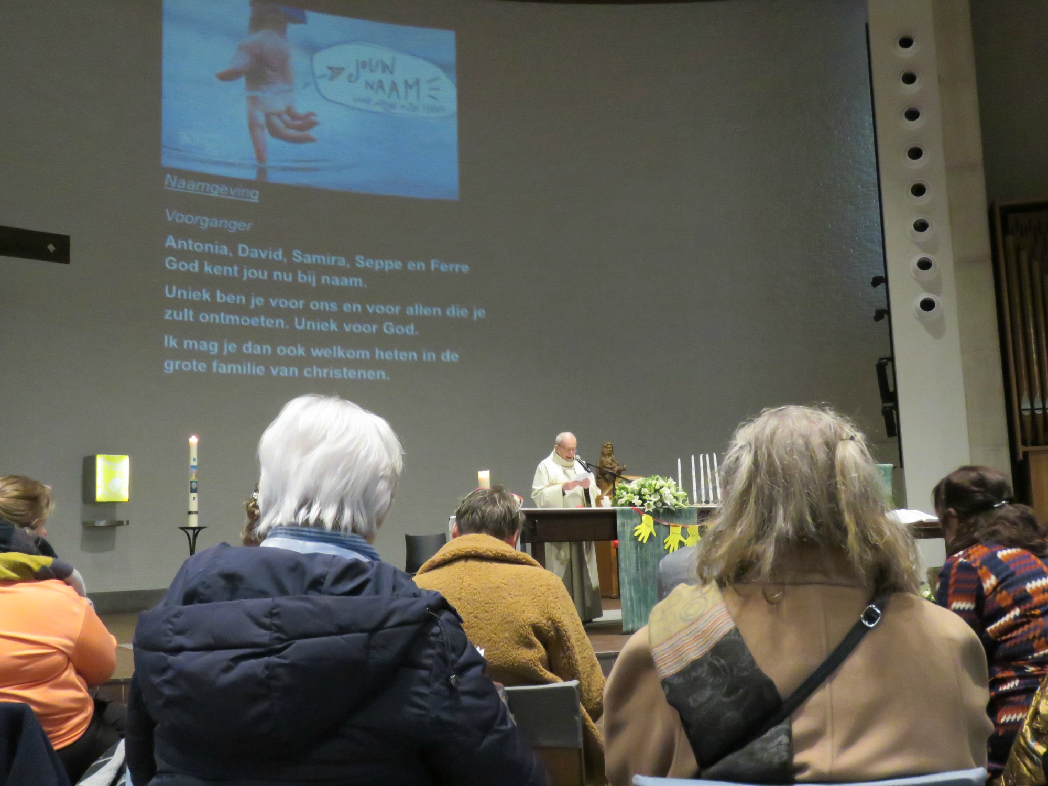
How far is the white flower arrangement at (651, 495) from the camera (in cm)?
504.3
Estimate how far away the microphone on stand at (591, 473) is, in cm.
590.6
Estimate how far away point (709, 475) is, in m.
5.402
